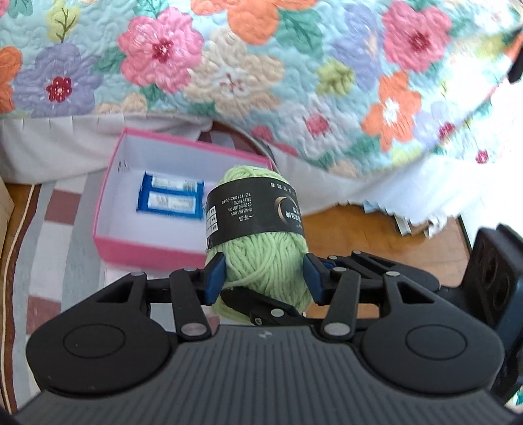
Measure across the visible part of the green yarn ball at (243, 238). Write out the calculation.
True size ≈ 6.3 cm
Opposite edges: (206, 238), (305, 239)
Apparent size = √((305 − 206)² + (239 − 238)²) = 99 px
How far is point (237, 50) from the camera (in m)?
0.293
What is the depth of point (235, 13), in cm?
24.8
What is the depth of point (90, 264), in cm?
31.0
